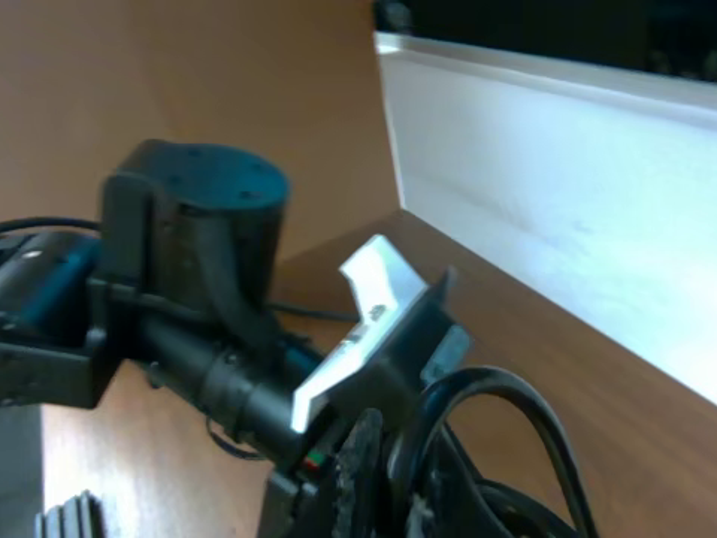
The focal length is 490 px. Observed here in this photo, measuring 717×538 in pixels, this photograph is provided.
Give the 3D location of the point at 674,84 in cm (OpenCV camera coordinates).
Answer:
(36.8, -21.5, 53.1)

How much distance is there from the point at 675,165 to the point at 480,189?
38.4cm

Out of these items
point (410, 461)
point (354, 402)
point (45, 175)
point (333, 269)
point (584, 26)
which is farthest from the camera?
point (333, 269)

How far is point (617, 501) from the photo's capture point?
54.0 cm

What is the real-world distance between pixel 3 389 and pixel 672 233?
654 millimetres

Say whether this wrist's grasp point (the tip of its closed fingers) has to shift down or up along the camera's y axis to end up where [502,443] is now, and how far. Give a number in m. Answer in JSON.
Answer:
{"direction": "down", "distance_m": 0.197}

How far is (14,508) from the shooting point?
5.258ft

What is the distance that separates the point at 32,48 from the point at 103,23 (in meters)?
0.105

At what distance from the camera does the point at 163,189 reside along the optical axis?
18.9 centimetres

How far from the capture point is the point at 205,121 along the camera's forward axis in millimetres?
893

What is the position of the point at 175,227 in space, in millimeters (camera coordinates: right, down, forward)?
(-70, -16, 192)

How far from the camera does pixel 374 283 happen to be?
180mm

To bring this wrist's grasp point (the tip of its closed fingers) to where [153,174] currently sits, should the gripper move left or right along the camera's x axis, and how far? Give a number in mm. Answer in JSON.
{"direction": "left", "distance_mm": 87}

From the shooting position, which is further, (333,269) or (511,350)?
(333,269)

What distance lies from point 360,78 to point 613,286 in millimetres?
639

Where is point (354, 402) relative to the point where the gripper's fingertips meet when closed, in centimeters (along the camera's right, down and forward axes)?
(-0.9, 1.4, 8.0)

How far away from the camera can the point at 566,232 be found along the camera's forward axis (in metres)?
0.735

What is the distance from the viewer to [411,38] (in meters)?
0.948

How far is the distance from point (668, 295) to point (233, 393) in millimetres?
613

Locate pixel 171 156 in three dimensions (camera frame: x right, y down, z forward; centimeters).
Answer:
(-7.8, -4.8, 21.1)

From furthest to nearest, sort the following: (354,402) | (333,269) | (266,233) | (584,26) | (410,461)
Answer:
(333,269)
(584,26)
(266,233)
(354,402)
(410,461)

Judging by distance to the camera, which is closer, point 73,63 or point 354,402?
point 354,402

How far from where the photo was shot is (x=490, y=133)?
0.803 metres

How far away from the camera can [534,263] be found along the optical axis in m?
0.836

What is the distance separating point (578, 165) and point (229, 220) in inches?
24.01

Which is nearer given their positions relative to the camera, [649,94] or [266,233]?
[266,233]

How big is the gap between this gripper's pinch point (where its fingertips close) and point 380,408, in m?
0.076
